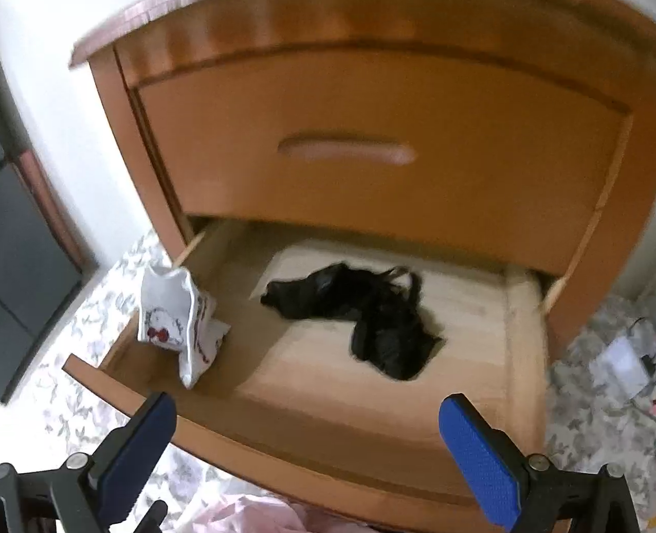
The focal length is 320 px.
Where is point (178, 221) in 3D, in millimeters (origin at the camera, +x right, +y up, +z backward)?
(-161, 52, -314)

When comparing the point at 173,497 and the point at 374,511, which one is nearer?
the point at 374,511

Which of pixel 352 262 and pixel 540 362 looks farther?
pixel 352 262

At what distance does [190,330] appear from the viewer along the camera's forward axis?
0.823 ft

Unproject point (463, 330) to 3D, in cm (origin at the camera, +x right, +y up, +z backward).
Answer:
(14.0, -6.3, -30.0)

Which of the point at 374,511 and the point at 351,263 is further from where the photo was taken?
the point at 351,263

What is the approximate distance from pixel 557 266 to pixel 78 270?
183.0 cm

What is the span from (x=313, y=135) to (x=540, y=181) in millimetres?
161

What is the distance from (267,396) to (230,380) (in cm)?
4.0

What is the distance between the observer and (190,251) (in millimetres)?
318

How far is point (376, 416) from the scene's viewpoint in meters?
0.244

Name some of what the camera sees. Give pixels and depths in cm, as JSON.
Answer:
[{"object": "open drawer", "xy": [523, 350], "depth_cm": 23.3}]

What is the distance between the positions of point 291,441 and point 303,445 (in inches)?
0.41

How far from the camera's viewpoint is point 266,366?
28.3 centimetres

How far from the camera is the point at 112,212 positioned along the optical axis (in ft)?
3.410

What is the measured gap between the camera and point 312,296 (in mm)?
289

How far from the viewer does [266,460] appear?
137 mm

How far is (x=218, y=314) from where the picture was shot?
1.083 feet
